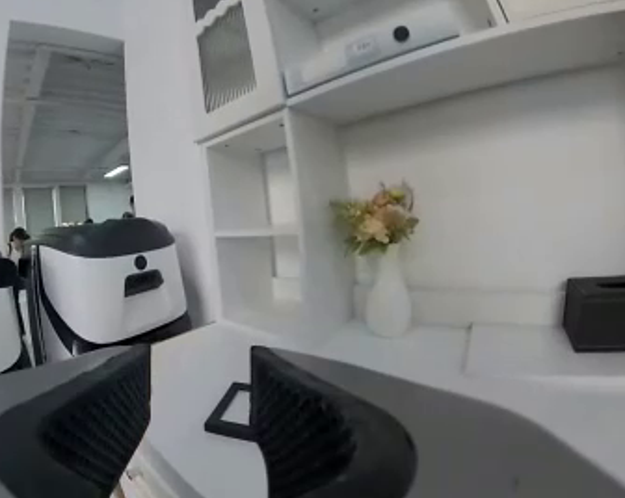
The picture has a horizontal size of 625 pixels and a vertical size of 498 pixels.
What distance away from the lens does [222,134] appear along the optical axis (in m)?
0.628

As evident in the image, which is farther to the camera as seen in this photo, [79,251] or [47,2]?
[47,2]

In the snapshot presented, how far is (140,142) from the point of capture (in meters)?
1.290

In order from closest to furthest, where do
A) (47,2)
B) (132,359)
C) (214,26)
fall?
(132,359) → (214,26) → (47,2)

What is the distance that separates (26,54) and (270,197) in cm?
222.5

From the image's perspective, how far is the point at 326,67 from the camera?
18.41 inches

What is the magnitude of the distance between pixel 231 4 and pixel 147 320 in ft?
3.344

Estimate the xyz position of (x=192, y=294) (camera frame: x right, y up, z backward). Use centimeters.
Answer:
(-52.0, -21.7, -118.1)

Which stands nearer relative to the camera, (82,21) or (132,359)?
(132,359)

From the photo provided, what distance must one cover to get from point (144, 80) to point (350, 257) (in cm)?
144.5

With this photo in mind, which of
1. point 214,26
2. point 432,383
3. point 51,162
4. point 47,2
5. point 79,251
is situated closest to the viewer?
point 432,383

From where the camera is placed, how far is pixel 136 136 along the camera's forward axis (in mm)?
1304

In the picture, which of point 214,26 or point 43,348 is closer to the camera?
point 214,26

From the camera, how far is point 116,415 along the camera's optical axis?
0.223 feet

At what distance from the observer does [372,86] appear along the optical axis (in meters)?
0.486

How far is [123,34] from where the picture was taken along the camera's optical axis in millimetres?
1264

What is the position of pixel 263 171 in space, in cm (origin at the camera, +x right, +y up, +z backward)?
(-14.9, 24.7, -87.7)

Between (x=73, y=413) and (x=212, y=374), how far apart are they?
1.649 ft

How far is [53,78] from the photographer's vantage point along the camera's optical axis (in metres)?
1.469

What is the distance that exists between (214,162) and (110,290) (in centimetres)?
53.5

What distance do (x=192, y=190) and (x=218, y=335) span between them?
680 millimetres

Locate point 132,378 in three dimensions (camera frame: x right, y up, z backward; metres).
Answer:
(-0.058, -0.048, -0.081)

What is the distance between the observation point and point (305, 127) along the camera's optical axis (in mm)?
588
